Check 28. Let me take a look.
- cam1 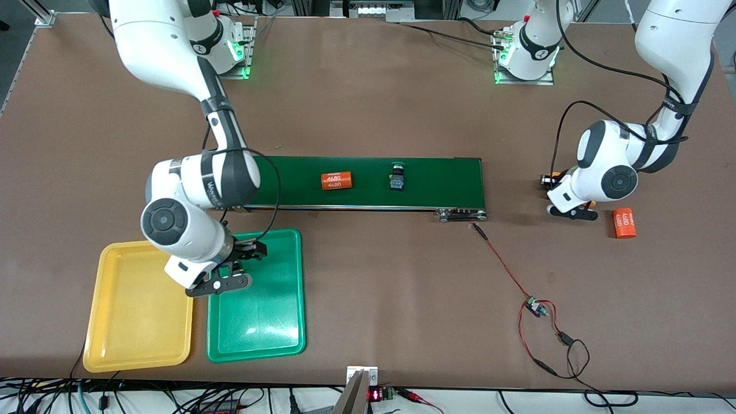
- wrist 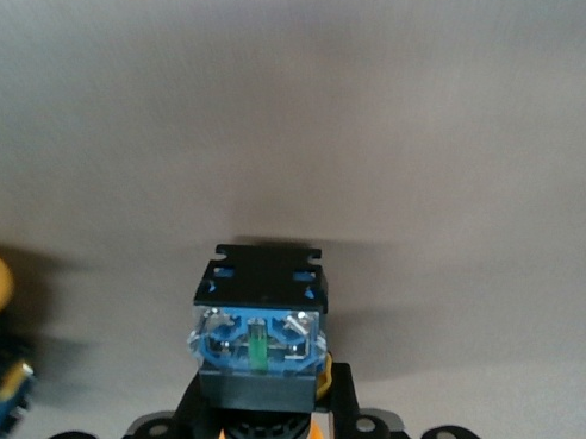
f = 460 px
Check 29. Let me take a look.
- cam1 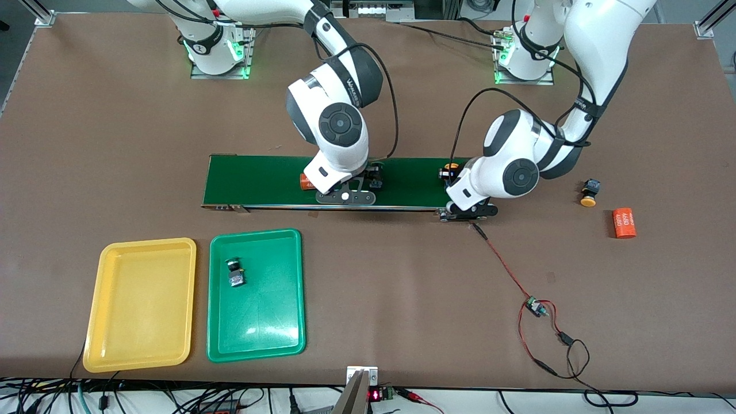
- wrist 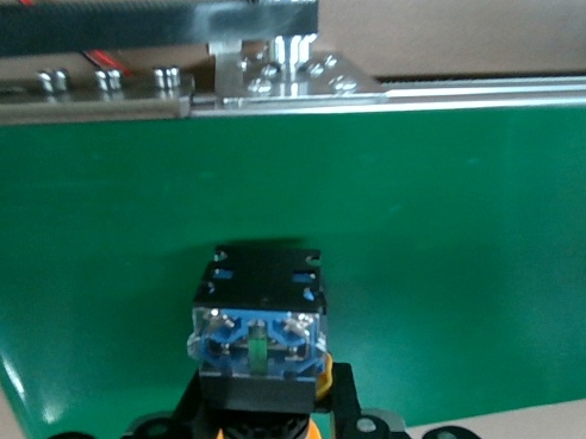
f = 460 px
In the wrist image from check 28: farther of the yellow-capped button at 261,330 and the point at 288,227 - the point at 288,227
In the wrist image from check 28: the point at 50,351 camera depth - 173 millimetres
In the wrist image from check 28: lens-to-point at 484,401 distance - 174 millimetres
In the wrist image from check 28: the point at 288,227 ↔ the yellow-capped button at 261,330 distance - 35 millimetres
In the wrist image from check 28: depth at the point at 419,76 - 118 millimetres
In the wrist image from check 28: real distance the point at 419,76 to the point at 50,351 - 160 millimetres
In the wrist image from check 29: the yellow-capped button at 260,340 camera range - 122 millimetres
